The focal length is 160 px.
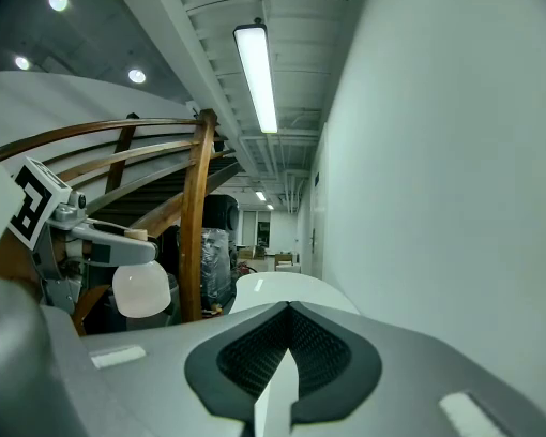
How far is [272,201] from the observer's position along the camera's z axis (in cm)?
367.3

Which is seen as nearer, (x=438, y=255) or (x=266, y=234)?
(x=438, y=255)

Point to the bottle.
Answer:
(142, 288)

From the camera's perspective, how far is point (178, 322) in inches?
40.40

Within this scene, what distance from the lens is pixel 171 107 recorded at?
2.624 metres

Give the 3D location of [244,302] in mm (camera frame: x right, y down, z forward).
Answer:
(-133, 373, 676)

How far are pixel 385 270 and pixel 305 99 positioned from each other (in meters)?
1.772

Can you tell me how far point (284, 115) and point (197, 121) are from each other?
97.0 centimetres

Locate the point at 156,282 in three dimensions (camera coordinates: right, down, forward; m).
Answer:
(-0.138, 0.072, 0.165)

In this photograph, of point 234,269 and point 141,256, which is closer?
point 141,256

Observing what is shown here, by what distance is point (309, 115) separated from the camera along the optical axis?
169.9 cm

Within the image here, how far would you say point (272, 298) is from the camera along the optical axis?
2.396 feet

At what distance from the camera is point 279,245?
13.374 feet

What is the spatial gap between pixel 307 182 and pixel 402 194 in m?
2.679

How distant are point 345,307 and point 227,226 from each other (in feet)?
7.594

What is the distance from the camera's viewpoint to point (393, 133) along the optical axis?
1.255ft

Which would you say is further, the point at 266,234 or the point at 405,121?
the point at 266,234

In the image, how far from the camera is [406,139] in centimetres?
32.7
